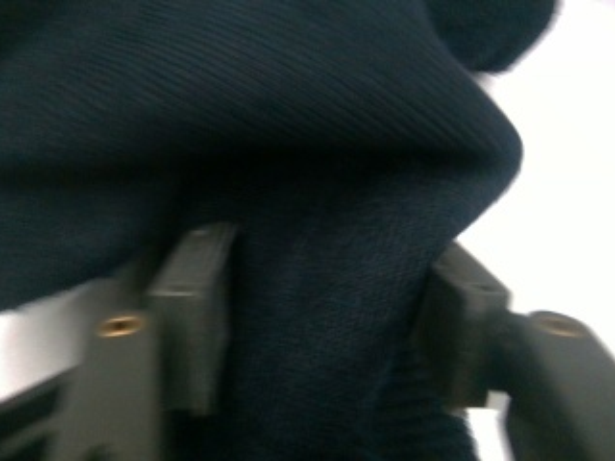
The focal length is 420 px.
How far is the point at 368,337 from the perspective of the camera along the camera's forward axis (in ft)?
0.261

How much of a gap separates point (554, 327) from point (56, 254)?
3.91 inches

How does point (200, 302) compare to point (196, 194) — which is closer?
point (200, 302)

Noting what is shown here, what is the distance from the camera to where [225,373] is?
0.083 meters

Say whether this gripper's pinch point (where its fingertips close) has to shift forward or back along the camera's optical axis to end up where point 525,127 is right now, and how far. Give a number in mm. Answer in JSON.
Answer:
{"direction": "forward", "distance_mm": 61}

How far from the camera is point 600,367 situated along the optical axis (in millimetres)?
62

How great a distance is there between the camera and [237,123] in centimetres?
7.7

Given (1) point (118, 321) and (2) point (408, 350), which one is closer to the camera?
(1) point (118, 321)

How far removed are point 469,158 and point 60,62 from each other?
0.264 ft

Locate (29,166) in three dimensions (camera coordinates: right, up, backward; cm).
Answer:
(-5.7, 1.3, -8.1)

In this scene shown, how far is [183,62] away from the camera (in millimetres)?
72

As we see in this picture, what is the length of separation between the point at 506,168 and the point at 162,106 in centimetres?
6.7

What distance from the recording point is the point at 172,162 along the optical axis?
0.087 metres

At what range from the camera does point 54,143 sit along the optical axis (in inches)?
3.01

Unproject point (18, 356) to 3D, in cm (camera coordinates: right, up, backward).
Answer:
(-7.3, -3.2, -9.9)

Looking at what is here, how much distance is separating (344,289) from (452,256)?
0.024 m

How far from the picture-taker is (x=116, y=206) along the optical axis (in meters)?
0.093

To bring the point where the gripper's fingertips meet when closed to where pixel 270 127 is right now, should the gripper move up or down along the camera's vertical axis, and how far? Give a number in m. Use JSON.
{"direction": "up", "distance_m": 0.027}

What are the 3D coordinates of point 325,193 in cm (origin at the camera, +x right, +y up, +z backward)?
(0.4, 0.8, -9.0)

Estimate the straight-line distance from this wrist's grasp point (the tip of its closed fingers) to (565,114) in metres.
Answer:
0.137

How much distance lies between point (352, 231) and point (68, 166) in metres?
0.059

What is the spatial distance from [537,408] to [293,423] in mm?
41

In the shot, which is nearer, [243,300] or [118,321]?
[118,321]

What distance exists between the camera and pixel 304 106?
0.076 m

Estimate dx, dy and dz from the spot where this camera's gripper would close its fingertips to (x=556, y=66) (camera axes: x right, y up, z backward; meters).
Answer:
(0.111, 0.081, -0.081)
